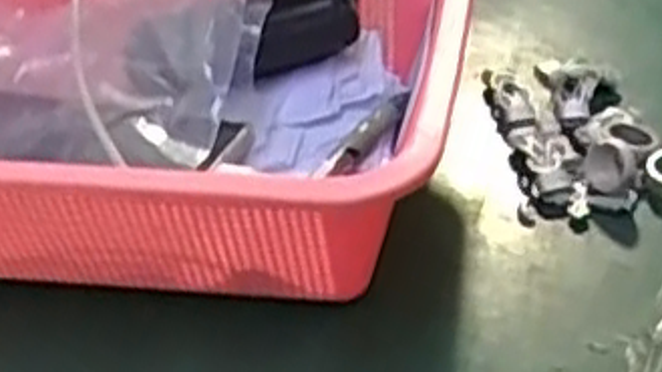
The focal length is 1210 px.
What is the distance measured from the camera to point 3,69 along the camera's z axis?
553mm

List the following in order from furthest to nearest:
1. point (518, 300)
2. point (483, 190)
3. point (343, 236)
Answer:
point (483, 190), point (518, 300), point (343, 236)

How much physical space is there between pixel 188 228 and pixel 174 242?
1.4 centimetres

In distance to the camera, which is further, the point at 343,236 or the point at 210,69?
the point at 210,69

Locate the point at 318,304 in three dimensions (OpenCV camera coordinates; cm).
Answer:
(-0.5, 4.6, 46.9)

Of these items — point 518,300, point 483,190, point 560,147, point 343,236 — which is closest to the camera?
point 343,236

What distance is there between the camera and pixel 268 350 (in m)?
0.458

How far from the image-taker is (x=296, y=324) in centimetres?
46.7

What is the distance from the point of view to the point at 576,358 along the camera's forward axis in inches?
17.44

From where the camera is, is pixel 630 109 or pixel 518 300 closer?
pixel 518 300

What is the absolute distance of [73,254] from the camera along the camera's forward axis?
46.9 centimetres

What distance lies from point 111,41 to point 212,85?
0.239ft

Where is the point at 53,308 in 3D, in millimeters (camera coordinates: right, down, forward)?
(-112, 49, 487)

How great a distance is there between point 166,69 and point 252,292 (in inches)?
4.36

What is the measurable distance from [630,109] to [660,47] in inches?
2.64

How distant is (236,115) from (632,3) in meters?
0.268

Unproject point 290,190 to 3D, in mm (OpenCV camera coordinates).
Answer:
(-13, 1, 405)

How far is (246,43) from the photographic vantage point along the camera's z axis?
0.511 metres

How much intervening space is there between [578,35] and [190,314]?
290mm

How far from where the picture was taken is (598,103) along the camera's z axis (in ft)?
1.850

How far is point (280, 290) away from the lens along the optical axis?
1.532 feet

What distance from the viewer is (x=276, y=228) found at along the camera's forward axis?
1.390 ft

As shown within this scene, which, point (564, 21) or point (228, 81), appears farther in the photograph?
point (564, 21)
